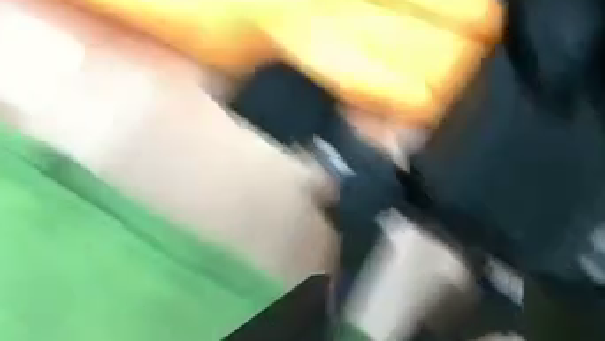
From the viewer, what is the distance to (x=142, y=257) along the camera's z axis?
26.6 centimetres

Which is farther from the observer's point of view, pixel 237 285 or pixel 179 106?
pixel 179 106

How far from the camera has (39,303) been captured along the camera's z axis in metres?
0.242

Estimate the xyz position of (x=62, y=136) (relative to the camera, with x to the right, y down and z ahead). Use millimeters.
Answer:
(-110, -15, 281)

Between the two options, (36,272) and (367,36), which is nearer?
(36,272)

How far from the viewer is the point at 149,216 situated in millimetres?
276

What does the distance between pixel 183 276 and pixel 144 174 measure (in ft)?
0.178

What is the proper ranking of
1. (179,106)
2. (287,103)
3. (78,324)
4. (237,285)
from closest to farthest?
(287,103)
(78,324)
(237,285)
(179,106)

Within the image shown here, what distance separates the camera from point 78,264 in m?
0.256

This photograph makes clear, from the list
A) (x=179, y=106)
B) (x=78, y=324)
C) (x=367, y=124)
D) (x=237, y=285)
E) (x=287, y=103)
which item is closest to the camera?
(x=287, y=103)

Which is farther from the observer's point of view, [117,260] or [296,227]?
[296,227]

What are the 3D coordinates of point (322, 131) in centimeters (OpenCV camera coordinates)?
(0.7, -1.3, 19.5)

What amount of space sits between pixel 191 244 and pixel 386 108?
15.3 cm

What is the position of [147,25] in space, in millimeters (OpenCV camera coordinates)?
(-80, -76, 317)

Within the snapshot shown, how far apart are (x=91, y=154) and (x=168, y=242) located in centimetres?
5.5

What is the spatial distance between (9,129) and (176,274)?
0.321 ft

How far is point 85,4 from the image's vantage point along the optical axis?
313mm

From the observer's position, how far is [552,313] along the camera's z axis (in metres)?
0.085

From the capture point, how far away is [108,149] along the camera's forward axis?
0.936ft

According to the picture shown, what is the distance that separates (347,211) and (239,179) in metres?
0.112

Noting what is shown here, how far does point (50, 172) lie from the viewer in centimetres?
27.1

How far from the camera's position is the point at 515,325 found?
190 millimetres

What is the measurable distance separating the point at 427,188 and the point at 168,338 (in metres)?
0.134
